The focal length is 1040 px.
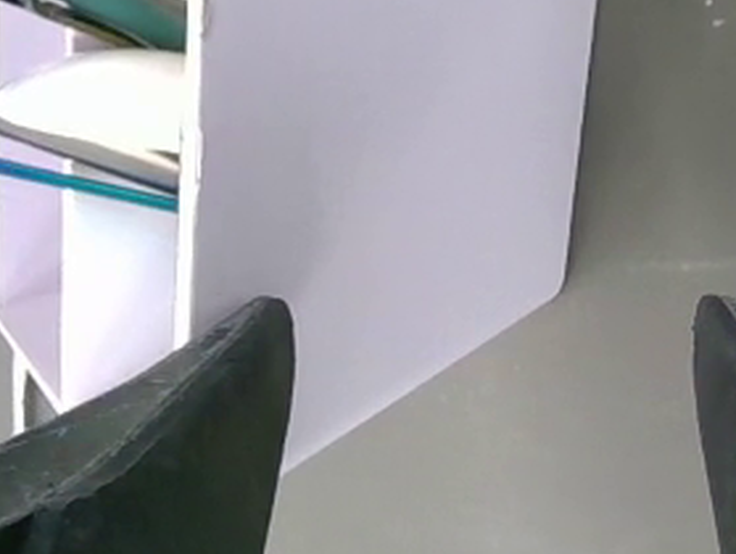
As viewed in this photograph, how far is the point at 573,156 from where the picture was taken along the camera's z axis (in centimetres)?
24.6

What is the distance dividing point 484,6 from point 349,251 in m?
0.06

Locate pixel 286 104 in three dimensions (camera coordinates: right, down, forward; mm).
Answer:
(-11, -25, 148)

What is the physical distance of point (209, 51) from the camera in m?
0.13

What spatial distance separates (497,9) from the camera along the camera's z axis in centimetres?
19.5

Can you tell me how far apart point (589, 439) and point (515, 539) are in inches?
1.54

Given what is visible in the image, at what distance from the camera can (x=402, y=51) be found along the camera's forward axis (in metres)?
0.17

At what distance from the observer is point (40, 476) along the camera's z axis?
0.293ft

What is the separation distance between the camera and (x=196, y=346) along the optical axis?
12.5 cm

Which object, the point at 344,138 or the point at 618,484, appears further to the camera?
the point at 618,484

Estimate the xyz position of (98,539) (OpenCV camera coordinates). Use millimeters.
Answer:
(-20, 20, 84)

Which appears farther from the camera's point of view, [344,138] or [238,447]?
[344,138]

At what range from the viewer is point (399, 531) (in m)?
0.31

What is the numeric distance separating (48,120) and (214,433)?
65mm

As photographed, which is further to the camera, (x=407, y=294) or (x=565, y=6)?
(x=565, y=6)

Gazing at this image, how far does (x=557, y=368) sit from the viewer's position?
0.27 meters

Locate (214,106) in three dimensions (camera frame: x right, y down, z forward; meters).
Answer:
(-0.019, -0.022, 0.136)

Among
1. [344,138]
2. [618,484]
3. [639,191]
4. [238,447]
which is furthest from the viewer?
[618,484]

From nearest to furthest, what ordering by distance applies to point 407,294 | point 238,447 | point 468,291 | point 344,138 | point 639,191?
point 238,447
point 344,138
point 407,294
point 468,291
point 639,191

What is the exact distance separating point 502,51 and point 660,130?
0.183ft

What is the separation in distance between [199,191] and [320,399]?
50mm

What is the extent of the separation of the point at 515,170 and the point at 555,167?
0.073 ft

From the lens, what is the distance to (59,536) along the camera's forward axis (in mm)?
77
